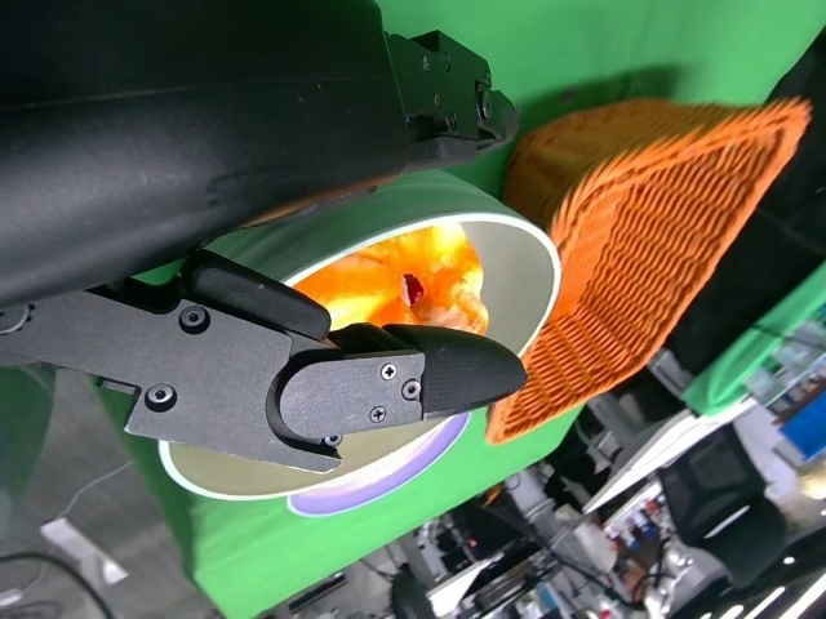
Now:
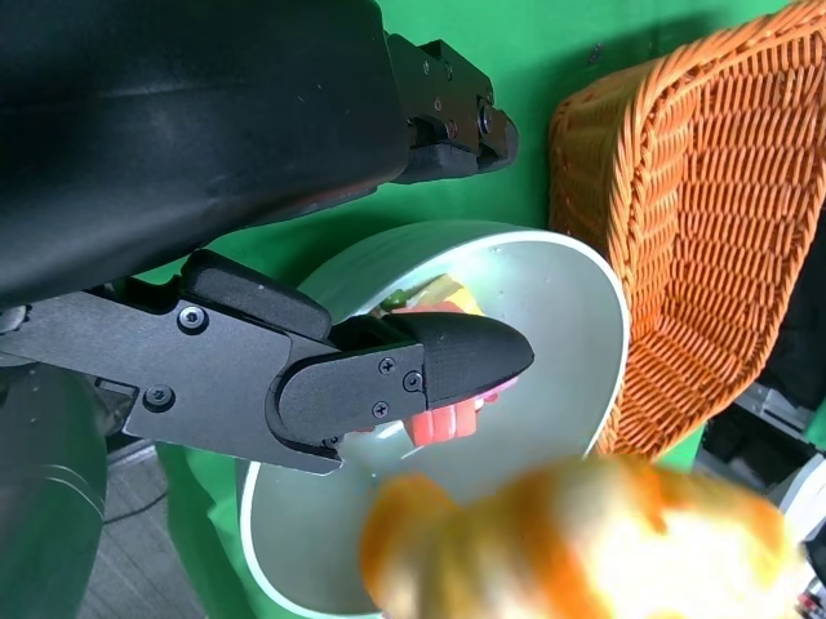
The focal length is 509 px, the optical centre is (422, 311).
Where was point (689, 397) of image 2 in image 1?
[581, 378]
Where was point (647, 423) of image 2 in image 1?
[542, 394]
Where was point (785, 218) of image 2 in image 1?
[691, 258]
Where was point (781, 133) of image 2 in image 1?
[708, 189]
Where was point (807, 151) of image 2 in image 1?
[722, 212]
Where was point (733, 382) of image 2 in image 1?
[619, 371]
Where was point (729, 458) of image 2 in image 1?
[622, 393]
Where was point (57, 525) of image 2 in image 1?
[14, 406]
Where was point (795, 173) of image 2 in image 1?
[709, 225]
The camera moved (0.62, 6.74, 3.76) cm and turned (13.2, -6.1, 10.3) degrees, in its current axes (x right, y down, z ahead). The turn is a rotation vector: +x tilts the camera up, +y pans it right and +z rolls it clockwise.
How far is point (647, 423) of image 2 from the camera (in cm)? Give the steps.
Same point in image 1: (542, 394)
Lens distortion: small
Without the rotation = (542, 394) rotated by (-13.2, 6.1, -10.3) degrees = (636, 495)
Shift in y = 495 − 423 = 72 px
Pixels from centre = 495 − 311 = 184 px
Depth = (focal length × move down − pixels from centre × move ahead) / shift = (509 × 6.74 − 184 × 3.76) / 72 = (3430.66 − 691.84) / 72 = 2738.82 / 72 = 38.0 cm
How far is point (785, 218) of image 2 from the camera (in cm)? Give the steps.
Same point in image 1: (691, 258)
Lens distortion: small
Without the rotation = (691, 258) rotated by (-13.2, 6.1, -10.3) degrees = (758, 320)
Shift in y = 320 − 218 = 102 px
Pixels from centre = 320 − 311 = 9 px
Depth = (focal length × move down − pixels from centre × move ahead) / shift = (509 × 6.74 − 9 × 3.76) / 102 = (3430.66 − 33.84) / 102 = 3396.82 / 102 = 33.3 cm
